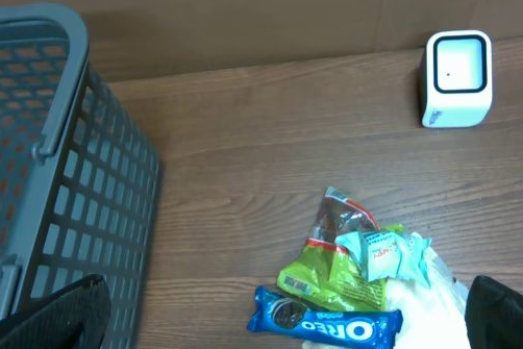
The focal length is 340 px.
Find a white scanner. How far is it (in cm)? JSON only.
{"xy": [457, 76], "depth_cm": 48.4}
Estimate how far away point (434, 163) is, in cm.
51.6
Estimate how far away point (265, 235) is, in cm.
51.1
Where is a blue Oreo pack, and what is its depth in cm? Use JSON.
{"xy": [325, 325], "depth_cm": 40.4}
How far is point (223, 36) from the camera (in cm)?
57.4
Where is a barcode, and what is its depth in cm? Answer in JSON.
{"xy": [295, 284], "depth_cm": 45.5}
